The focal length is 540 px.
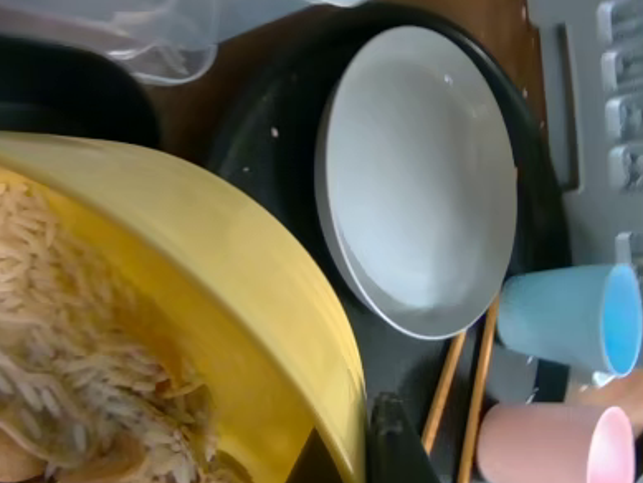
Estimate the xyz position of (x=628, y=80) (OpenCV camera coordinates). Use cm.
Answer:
(25.3, -13.2, 41.6)

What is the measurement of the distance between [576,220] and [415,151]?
0.648 feet

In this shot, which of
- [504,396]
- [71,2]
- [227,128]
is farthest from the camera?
[504,396]

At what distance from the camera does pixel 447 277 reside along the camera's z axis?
354mm

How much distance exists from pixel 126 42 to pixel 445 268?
0.23 metres

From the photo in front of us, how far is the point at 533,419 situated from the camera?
34.3cm

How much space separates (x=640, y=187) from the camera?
0.41 meters

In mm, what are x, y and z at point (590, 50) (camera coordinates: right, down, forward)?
(227, -161, 430)

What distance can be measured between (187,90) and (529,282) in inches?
10.61

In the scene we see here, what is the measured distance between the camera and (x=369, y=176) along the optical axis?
0.31m

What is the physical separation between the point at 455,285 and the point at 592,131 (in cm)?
20.0

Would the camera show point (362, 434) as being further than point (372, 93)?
No

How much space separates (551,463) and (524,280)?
0.419 ft

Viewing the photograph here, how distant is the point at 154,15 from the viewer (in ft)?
0.70

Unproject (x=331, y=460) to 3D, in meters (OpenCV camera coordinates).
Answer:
(0.001, 0.028, 0.069)

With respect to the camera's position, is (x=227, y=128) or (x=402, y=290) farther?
(x=402, y=290)

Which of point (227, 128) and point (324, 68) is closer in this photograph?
point (227, 128)

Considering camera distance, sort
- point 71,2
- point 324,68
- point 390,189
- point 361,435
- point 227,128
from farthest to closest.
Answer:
point 390,189 > point 324,68 > point 227,128 > point 71,2 > point 361,435

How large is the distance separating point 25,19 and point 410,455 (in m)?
0.20

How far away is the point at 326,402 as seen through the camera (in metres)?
0.07

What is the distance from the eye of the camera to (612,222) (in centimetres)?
42.4

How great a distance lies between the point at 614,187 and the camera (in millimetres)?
423

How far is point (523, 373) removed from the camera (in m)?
0.42
